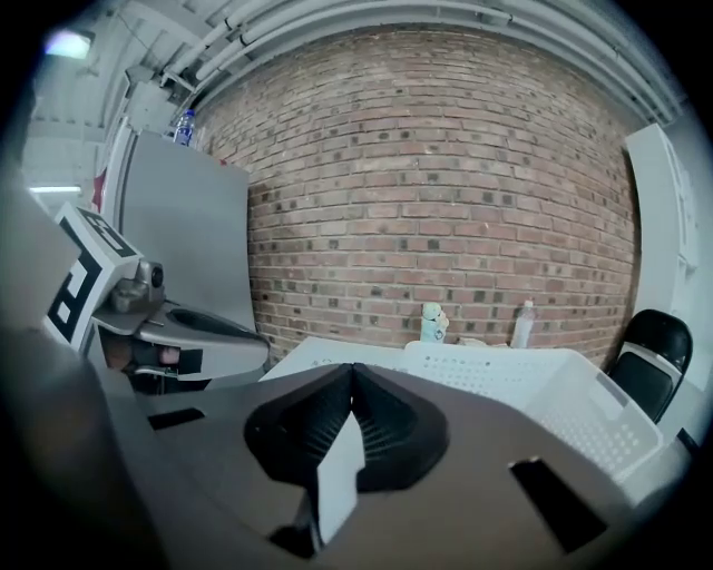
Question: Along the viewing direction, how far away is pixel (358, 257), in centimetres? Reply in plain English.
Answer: Its depth is about 62.0 cm.

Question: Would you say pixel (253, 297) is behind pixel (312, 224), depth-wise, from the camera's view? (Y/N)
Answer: Y

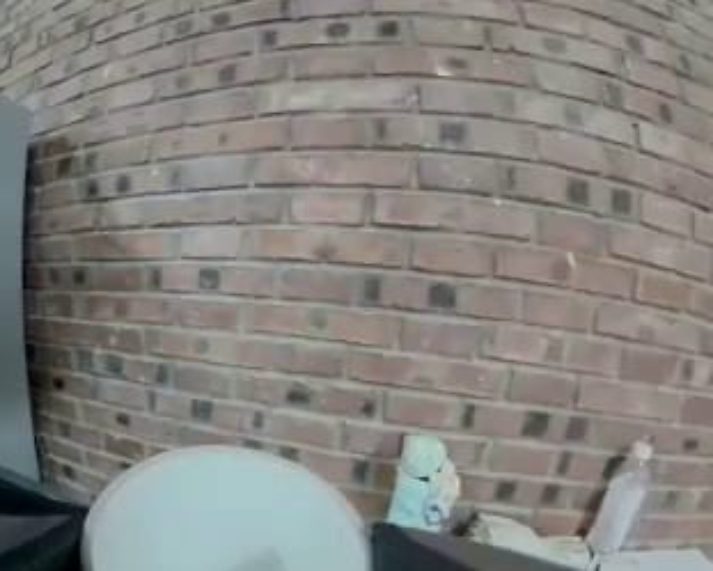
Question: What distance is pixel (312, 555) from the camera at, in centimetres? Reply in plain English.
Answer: Roughly 7.2 cm from the viewpoint.

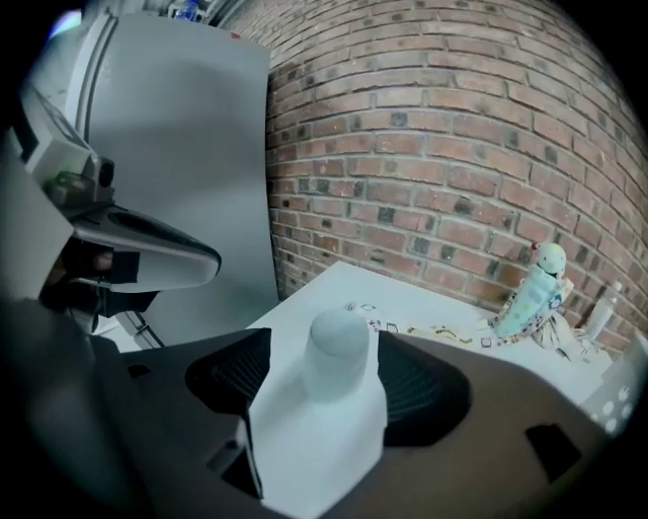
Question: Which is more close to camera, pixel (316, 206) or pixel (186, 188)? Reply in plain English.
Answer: Pixel (186, 188).

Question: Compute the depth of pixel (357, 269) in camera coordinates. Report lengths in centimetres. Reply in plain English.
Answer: Close to 45.7 cm.

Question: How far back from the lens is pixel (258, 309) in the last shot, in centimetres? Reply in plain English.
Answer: I'd estimate 61.2 cm.

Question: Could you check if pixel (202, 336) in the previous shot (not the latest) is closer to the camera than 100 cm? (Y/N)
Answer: Y

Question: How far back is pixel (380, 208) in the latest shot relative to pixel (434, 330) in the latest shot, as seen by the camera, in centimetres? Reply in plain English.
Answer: By about 12.2 cm.

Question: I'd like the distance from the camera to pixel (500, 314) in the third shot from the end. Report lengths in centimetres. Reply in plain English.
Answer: Close to 51.7 cm.

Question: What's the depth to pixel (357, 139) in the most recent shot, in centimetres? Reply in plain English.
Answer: 33.0 cm.

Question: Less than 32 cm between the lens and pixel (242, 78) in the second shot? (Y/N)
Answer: N

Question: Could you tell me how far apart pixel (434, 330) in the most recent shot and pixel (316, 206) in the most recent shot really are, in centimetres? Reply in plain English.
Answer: My estimate is 45.7 cm.

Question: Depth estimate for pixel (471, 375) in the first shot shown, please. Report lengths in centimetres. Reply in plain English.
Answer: The camera is 25.3 cm from pixel (471, 375) in the first shot shown.

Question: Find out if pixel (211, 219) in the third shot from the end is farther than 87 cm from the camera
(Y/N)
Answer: N

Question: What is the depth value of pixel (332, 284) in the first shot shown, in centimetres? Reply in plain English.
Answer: 66.6 cm or so.

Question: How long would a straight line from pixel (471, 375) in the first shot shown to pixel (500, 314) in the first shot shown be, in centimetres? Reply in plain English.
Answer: Roughly 42.6 cm.

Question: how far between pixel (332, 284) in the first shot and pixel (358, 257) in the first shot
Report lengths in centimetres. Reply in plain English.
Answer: It's about 15.2 cm.

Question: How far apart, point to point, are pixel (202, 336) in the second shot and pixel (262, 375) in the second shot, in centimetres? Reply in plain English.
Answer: Around 12.3 cm.

